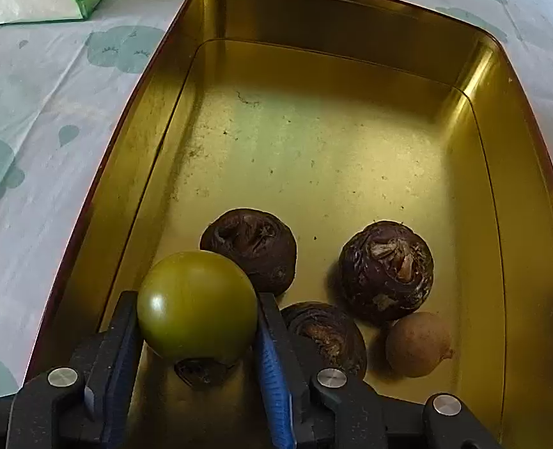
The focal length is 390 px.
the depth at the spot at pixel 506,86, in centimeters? Approximately 17.7 centimeters.
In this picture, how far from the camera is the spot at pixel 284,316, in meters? It's 0.129 meters away.
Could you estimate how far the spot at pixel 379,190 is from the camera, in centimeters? Roughly 18.4 centimeters from the viewpoint.
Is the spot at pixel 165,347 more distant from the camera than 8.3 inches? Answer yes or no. no
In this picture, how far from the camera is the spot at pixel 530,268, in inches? Around 5.9 inches.
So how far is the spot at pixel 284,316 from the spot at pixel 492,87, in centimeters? Somewhere around 17.5 centimeters.
